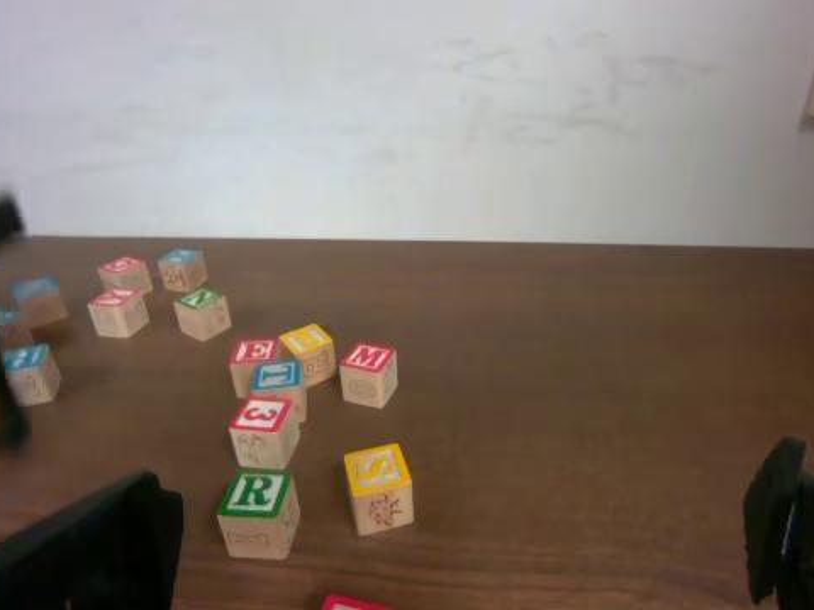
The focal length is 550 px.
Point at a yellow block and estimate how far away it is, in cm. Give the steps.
Location: (377, 468)
Edge pixels: (348, 477), (404, 463)
Size in pixels = sqrt((404 - 348)^2 + (477 - 463)^2) = 58 px
True size ≈ 3.0 cm
Distance from the camera = focal length * true size / size in pixels = 550 * 3.0 / 58 = 28.4 cm
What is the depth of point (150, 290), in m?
0.529
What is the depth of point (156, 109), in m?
0.577
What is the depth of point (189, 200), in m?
0.627
